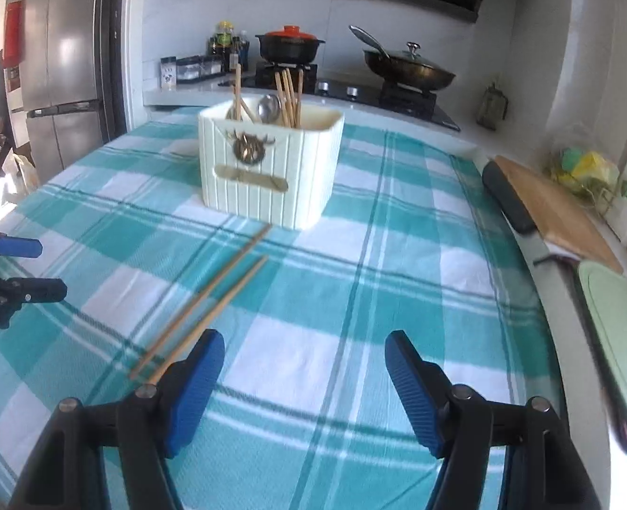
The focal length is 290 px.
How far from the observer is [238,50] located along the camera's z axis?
1009mm

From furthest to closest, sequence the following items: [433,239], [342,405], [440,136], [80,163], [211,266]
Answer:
[440,136], [80,163], [433,239], [211,266], [342,405]

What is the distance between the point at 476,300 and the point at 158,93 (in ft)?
3.29

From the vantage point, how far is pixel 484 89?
3.111ft

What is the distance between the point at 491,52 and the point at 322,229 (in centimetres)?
121.8

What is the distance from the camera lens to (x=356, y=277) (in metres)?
0.30

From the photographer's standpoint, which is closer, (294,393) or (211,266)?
(294,393)

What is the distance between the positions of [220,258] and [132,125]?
0.81 metres

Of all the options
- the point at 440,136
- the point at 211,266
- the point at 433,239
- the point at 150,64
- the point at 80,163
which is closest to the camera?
the point at 211,266

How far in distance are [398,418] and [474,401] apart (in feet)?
0.50

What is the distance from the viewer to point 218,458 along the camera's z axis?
0.15 m

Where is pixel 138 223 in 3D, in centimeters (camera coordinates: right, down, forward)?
(-22.6, -4.2, 32.7)

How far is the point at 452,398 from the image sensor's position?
70 millimetres

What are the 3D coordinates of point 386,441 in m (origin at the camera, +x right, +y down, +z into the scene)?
(0.055, 0.137, 0.179)

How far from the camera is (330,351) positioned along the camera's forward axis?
236mm

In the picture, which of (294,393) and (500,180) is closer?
(294,393)

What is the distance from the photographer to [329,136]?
11.39 inches

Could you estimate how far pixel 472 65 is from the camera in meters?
0.90

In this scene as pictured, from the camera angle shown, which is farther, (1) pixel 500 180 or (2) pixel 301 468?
(1) pixel 500 180

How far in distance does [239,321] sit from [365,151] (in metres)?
0.48

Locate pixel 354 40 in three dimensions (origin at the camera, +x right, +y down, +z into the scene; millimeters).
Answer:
(185, -914, 985)

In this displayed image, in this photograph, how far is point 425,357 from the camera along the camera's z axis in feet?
0.78

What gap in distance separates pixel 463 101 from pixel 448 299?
1.14 meters
